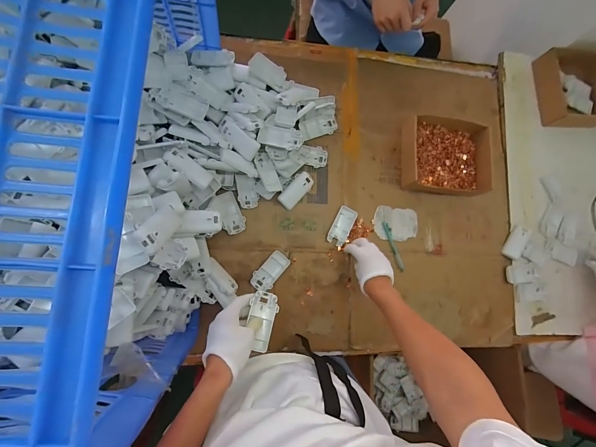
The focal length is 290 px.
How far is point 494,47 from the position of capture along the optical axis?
1120 mm

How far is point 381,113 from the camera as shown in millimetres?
840

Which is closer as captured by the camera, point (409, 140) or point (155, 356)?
point (155, 356)

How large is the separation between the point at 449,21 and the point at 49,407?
1.65 meters

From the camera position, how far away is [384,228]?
72.2cm

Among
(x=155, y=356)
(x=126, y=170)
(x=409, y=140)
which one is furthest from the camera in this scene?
(x=409, y=140)

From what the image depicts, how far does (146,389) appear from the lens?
0.36m

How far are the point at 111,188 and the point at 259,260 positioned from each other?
47.6cm

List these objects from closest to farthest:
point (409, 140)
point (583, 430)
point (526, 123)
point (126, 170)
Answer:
point (126, 170)
point (409, 140)
point (526, 123)
point (583, 430)

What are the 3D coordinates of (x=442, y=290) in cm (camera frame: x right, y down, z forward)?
(35.8, 16.7, 72.7)

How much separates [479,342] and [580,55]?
0.83 metres

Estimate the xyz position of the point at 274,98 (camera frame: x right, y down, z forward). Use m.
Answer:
(-0.054, -0.288, 0.674)

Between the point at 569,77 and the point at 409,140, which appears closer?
the point at 409,140

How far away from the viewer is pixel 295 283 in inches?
26.57

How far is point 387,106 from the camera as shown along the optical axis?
83.6 centimetres

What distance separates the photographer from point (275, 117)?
65.2 centimetres

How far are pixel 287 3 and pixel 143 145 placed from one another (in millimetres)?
980

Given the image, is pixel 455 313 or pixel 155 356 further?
pixel 455 313

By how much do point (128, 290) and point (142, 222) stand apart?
0.334 feet

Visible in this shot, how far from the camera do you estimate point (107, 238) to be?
203 mm

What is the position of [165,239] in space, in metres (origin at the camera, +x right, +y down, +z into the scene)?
(-0.208, 0.026, 0.462)

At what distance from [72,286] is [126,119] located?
12.8 centimetres

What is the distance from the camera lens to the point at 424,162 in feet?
2.46
